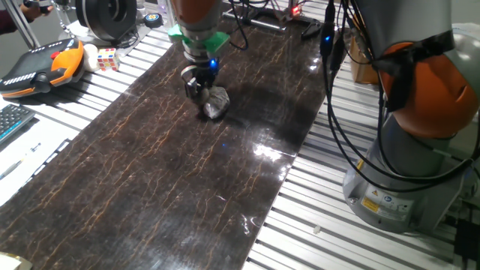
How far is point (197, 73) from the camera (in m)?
0.933
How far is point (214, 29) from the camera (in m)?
0.845
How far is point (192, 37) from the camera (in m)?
0.832
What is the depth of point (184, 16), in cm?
77.5
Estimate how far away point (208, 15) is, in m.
0.782
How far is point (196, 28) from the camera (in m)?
0.804
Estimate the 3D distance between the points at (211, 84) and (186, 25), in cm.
27.2
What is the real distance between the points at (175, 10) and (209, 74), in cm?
23.5
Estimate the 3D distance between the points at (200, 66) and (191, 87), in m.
0.063
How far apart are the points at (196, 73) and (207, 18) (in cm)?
18.3
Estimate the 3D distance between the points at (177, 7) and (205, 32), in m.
0.088
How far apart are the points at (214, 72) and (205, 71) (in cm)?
11.2
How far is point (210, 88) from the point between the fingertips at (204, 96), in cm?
3.6
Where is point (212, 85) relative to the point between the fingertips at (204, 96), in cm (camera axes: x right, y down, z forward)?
2.5, -3.4, -0.1
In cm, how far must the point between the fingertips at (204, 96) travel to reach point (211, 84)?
4.3
